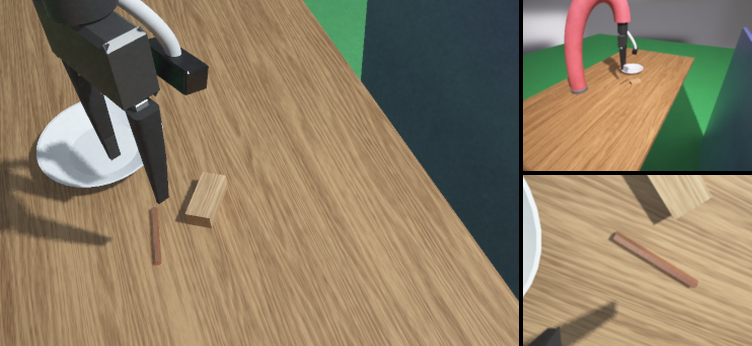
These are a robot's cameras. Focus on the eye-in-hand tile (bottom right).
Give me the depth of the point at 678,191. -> Close to 15.6 cm.
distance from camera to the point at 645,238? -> Somewhere near 18.9 cm.
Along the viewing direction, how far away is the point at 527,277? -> Somewhere near 18.1 cm.
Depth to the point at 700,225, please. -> Close to 18.2 cm.
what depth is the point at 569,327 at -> 22.1 cm.
